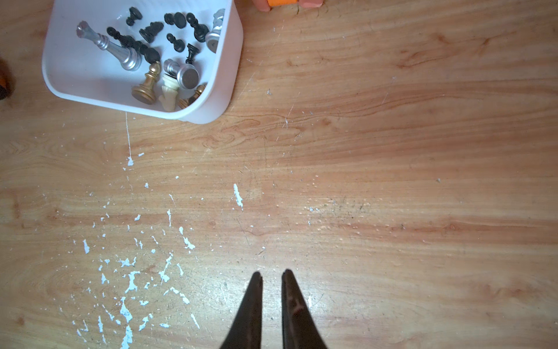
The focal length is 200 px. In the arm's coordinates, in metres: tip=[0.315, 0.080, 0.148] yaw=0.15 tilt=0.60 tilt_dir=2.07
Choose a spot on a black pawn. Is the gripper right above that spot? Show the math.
Black pawn: at (179, 17)
Spot straight below the gripper: (300, 228)
Offset right in the image ~ -0.161 m
Offset up in the image ~ 0.256 m
Image right, in the arm's axes = (cos(yaw), sin(yaw)) = (cos(0.15), sin(0.15)) = (0.989, 0.149)
Image up, in the arm's axes = (-sin(yaw), cos(yaw)) = (-0.149, 0.989)
Move = offset right * image right + offset up * image up = -0.161 * (0.989, 0.149) + 0.256 * (-0.149, 0.989) = (-0.197, 0.229) m
Target = tip + move = (0.315, 0.080) + (-0.197, 0.229) = (0.118, 0.309) m
Distance to move = sqrt((-0.197)**2 + 0.229**2) = 0.302 m
Lined up (within 0.02 m)? 0.302 >= 0.02, so no
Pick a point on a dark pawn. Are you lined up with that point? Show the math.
Dark pawn: at (179, 44)
Spot straight below the gripper: (300, 228)
Offset right in the image ~ -0.162 m
Offset up in the image ~ 0.225 m
Image right, in the arm's axes = (cos(yaw), sin(yaw)) = (cos(0.15), sin(0.15)) = (0.989, 0.149)
Image up, in the arm's axes = (-sin(yaw), cos(yaw)) = (-0.149, 0.989)
Move = offset right * image right + offset up * image up = -0.162 * (0.989, 0.149) + 0.225 * (-0.149, 0.989) = (-0.194, 0.198) m
Target = tip + move = (0.315, 0.080) + (-0.194, 0.198) = (0.121, 0.278) m
Distance to move = sqrt((-0.194)**2 + 0.198**2) = 0.277 m
Lined up (within 0.02 m)? 0.277 >= 0.02, so no
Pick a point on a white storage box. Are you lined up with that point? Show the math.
White storage box: at (84, 74)
Spot straight below the gripper: (300, 228)
Offset right in the image ~ -0.306 m
Offset up in the image ~ 0.193 m
Image right, in the arm's axes = (cos(yaw), sin(yaw)) = (cos(0.15), sin(0.15)) = (0.989, 0.149)
Image up, in the arm's axes = (-sin(yaw), cos(yaw)) = (-0.149, 0.989)
Move = offset right * image right + offset up * image up = -0.306 * (0.989, 0.149) + 0.193 * (-0.149, 0.989) = (-0.331, 0.145) m
Target = tip + move = (0.315, 0.080) + (-0.331, 0.145) = (-0.016, 0.225) m
Distance to move = sqrt((-0.331)**2 + 0.145**2) = 0.361 m
Lined up (within 0.02 m)? 0.361 >= 0.02, so no
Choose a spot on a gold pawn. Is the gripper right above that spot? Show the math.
Gold pawn: at (142, 91)
Spot straight below the gripper: (300, 228)
Offset right in the image ~ -0.204 m
Offset up in the image ~ 0.160 m
Image right, in the arm's axes = (cos(yaw), sin(yaw)) = (cos(0.15), sin(0.15)) = (0.989, 0.149)
Image up, in the arm's axes = (-sin(yaw), cos(yaw)) = (-0.149, 0.989)
Move = offset right * image right + offset up * image up = -0.204 * (0.989, 0.149) + 0.160 * (-0.149, 0.989) = (-0.226, 0.128) m
Target = tip + move = (0.315, 0.080) + (-0.226, 0.128) = (0.089, 0.208) m
Distance to move = sqrt((-0.226)**2 + 0.128**2) = 0.260 m
Lined up (within 0.02 m)? 0.260 >= 0.02, so no
